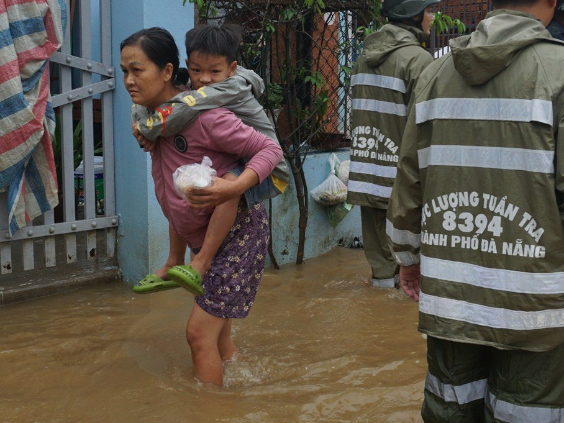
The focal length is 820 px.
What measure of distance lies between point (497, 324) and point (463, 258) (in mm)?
218

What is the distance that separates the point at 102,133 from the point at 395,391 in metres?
2.78

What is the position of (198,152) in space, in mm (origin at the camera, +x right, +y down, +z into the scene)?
(-346, -244, 3344)

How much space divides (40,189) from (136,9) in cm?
122

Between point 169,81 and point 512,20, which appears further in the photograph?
point 169,81

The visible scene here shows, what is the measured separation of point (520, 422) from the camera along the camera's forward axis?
2.62 meters

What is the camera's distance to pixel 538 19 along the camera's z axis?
8.41ft

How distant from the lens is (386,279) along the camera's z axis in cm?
542

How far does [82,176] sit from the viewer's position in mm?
5289

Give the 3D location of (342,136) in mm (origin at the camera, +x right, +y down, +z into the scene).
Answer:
(481, -603, 6590)

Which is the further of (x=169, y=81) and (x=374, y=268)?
(x=374, y=268)

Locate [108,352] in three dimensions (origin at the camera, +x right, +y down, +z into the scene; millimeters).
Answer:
(-863, 696, 4048)

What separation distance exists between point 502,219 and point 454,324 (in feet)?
1.18

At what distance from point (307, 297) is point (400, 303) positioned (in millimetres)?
583

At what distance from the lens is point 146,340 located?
427 centimetres

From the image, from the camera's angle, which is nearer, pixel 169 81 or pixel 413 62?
pixel 169 81

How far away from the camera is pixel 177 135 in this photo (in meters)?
3.36

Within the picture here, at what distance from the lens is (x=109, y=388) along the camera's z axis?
361 cm

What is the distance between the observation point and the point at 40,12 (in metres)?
4.28

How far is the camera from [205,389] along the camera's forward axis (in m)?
3.58

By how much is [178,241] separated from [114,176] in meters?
1.71

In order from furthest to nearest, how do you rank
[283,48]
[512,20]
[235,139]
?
[283,48]
[235,139]
[512,20]

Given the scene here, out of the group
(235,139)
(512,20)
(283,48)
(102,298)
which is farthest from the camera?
(283,48)
